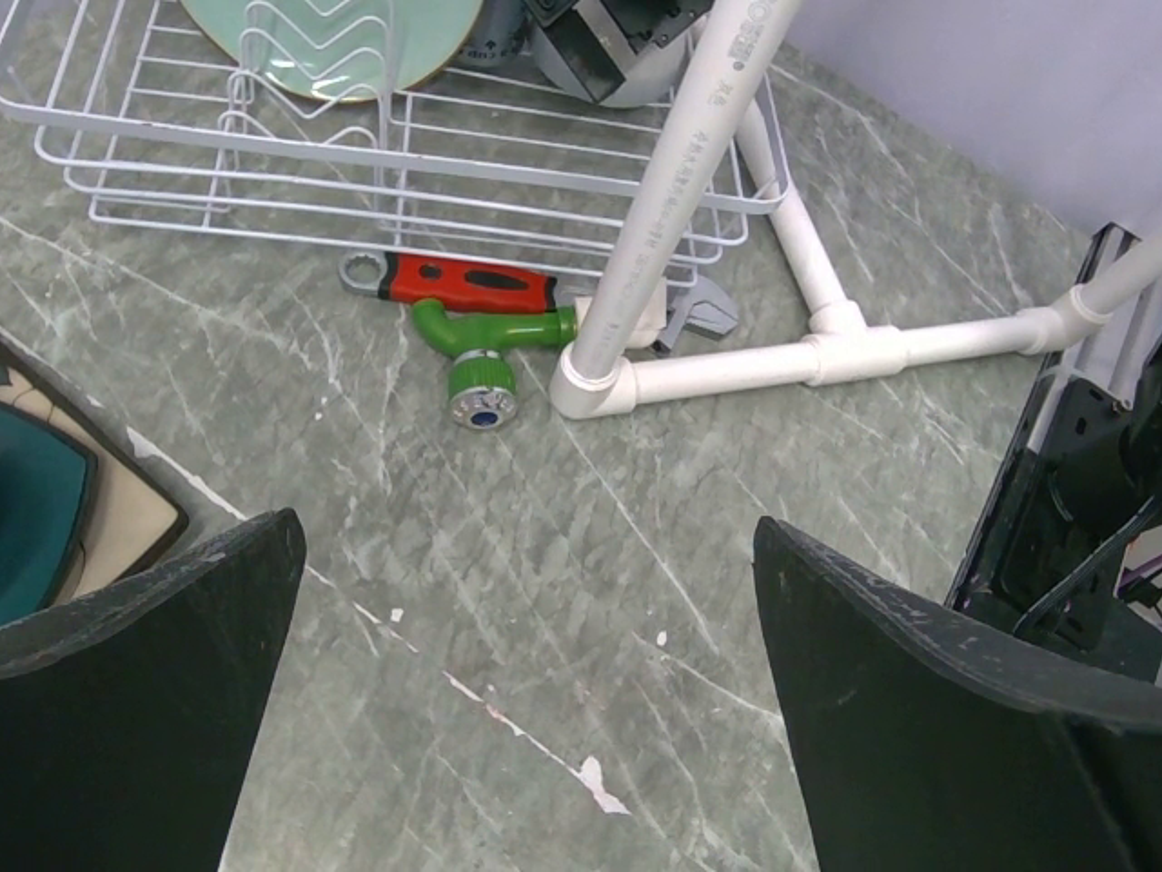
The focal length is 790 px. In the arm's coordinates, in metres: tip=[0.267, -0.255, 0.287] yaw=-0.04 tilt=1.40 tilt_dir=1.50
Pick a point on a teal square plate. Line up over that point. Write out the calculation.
Teal square plate: at (31, 464)
Where the gripper would land: (437, 740)
Gap right in the image ≈ -0.203 m
Gap up in the image ≈ 0.108 m
Image right, in the arm's axes = (cos(yaw), sin(yaw)) = (cos(-0.04), sin(-0.04)) = (0.999, -0.040)
Image up, in the arm's axes = (-sin(yaw), cos(yaw)) = (0.040, 0.999)
Move = gap right × image right + gap up × image up = -0.203 × (0.999, -0.040) + 0.108 × (0.040, 0.999) = (-0.198, 0.116) m
Target = tip + move = (0.267, -0.255) + (-0.198, 0.116) = (0.069, -0.139) m
Length of the move = √((-0.198)² + 0.116²) = 0.229 m
Lined up before moving (within 0.02 m)? 0.229 ≥ 0.02, so no
